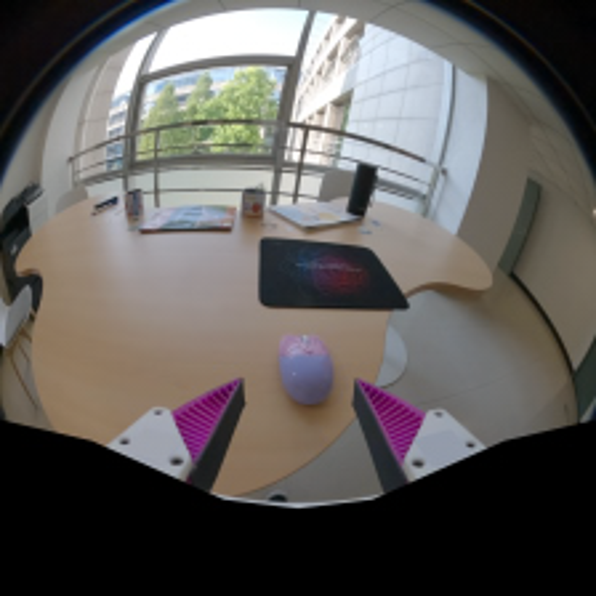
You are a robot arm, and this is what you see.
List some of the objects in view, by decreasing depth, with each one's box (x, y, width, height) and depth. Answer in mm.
white chair: [317, 170, 37, 32]; 1448 mm
black speaker: [346, 162, 32, 54]; 760 mm
magazine: [269, 202, 90, 27]; 728 mm
magazine: [138, 205, 99, 29]; 621 mm
drink can: [242, 189, 24, 29]; 612 mm
drink can: [125, 189, 19, 29]; 581 mm
black mouse pad: [258, 237, 152, 72]; 459 mm
purple computer mouse: [279, 335, 54, 69]; 264 mm

